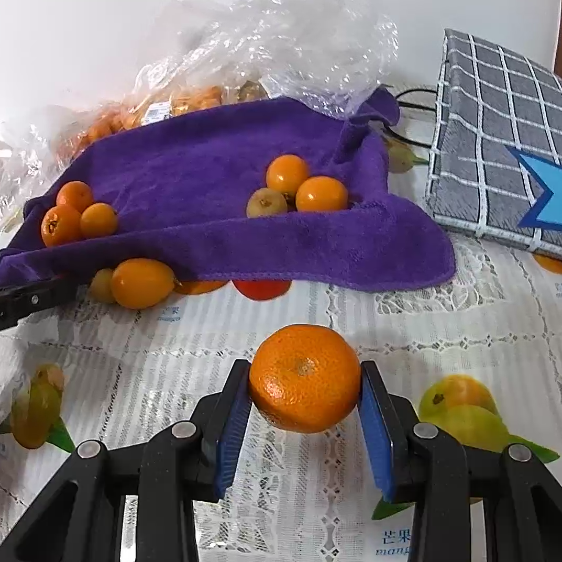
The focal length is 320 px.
[request] Suppose a toss meant for the blue star hit the mandarin at pixel (305, 378) instead. Did it go wide to the right or left of the target, as seen by the camera?
[reply] left
[request] If a robot cleared objects in order of distance from the camera, farthest first, would the blue star be cleared before the mandarin at pixel (305, 378)?
[reply] yes
[request] If air were blown at the blue star from the photo's middle outward, which way would the blue star be pushed, right or left?
[reply] right
